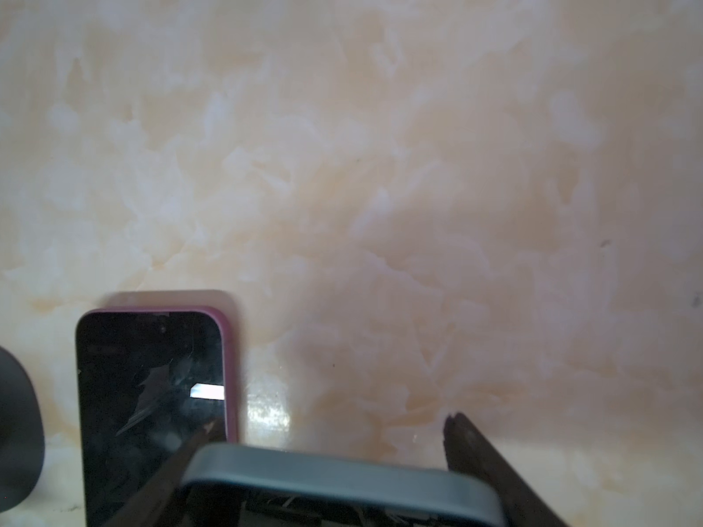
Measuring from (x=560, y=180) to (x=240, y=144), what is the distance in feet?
0.446

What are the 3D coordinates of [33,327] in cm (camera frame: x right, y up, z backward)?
(-15.7, -3.0, -13.5)

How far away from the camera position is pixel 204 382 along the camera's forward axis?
0.121 m

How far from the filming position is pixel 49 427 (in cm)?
13.5

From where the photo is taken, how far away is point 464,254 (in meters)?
0.128

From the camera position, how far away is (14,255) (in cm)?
13.5

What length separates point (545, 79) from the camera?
12.6 centimetres

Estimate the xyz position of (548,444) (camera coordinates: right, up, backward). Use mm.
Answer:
(80, -70, -128)

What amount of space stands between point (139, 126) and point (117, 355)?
9.9cm

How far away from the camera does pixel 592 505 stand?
0.127 m

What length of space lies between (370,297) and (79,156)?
0.152 m

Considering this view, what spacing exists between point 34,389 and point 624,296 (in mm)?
269

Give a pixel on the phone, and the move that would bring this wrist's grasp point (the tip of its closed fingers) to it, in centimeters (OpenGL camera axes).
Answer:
(150, 395), offset (-8.0, -0.3, -2.9)

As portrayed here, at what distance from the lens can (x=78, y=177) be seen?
13.3 centimetres

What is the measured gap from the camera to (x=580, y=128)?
0.412 ft
